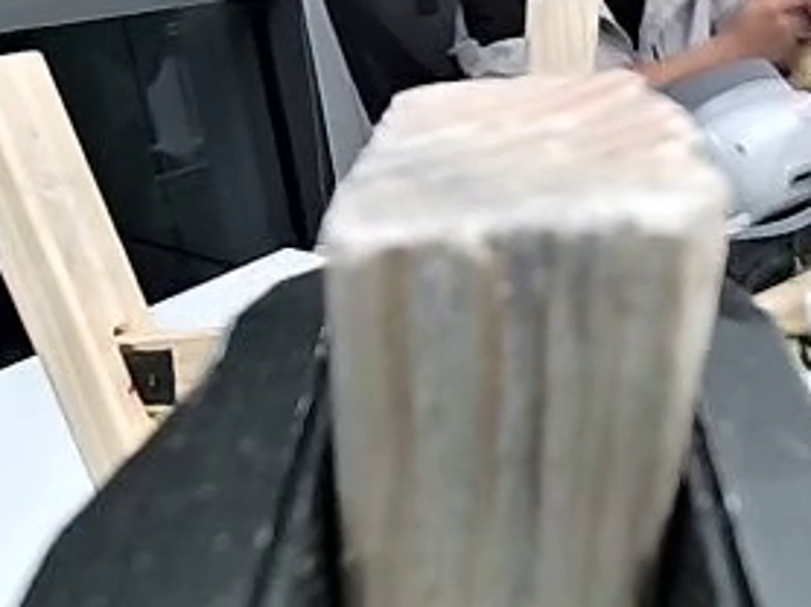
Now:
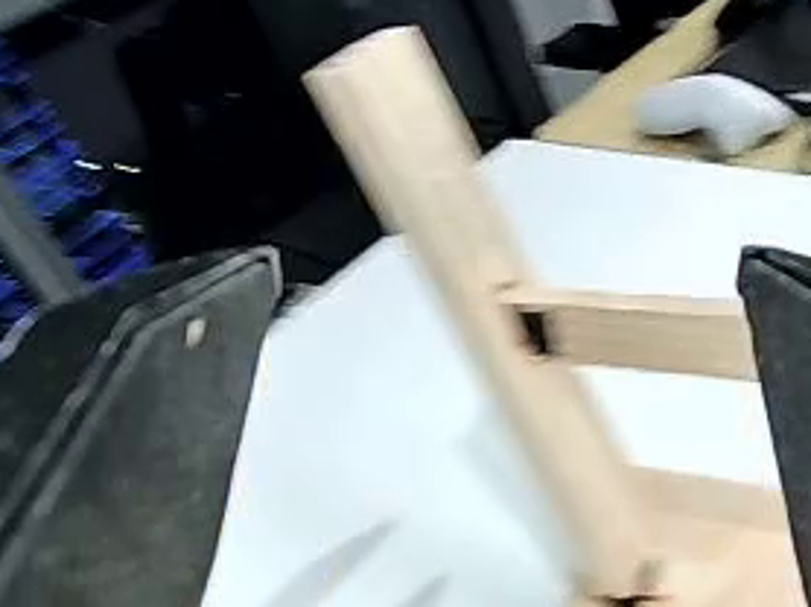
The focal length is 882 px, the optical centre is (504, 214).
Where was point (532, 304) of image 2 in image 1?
moved
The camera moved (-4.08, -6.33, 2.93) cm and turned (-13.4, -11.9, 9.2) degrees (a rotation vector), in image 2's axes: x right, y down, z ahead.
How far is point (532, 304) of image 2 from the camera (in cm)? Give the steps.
In image 1: it moved, so can't triangulate
Depth ~ 27.7 cm
